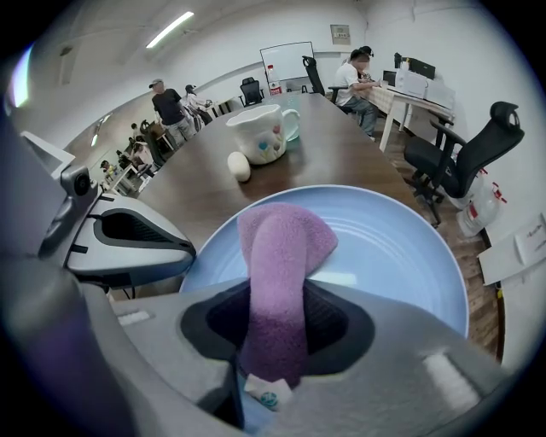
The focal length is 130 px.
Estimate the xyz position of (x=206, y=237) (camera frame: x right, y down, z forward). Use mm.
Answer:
(-98, 30, 170)

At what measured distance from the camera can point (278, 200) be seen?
0.13m

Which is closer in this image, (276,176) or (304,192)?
(304,192)

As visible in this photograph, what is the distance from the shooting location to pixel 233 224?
0.419 ft

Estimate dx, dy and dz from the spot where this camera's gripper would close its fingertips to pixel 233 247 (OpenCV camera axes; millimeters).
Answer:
(-37, -21, 22)

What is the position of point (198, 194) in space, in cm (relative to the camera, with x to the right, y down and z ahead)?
(-15.8, -4.6, 23.9)

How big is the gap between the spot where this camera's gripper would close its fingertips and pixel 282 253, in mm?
36

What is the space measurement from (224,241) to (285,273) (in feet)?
0.24

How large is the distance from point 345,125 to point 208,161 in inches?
15.02

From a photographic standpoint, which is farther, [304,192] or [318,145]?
[318,145]

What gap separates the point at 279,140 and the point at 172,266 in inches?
9.12

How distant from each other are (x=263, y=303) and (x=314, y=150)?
0.833 feet

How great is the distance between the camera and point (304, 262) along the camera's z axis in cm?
9.1

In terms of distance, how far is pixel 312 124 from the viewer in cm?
30.9

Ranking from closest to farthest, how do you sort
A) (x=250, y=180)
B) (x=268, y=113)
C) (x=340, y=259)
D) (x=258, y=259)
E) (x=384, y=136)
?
(x=258, y=259)
(x=340, y=259)
(x=268, y=113)
(x=250, y=180)
(x=384, y=136)

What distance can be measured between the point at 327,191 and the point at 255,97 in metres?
4.14

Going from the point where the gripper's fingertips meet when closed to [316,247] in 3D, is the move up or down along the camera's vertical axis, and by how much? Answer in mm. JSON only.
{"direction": "up", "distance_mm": 28}

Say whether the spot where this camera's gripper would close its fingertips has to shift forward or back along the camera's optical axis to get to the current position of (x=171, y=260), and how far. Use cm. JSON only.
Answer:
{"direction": "back", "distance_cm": 2.1}

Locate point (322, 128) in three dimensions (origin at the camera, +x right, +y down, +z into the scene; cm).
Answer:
(12.0, -22.5, 28.1)

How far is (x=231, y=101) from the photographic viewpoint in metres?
2.99

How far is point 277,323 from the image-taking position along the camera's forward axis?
6.8cm

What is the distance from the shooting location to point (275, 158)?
229 mm

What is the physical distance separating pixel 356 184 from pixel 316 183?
0.06m

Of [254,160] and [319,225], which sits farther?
[254,160]

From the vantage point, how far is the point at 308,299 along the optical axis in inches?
2.92

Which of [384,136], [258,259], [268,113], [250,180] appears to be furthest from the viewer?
[384,136]

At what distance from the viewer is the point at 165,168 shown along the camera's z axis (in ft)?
1.44
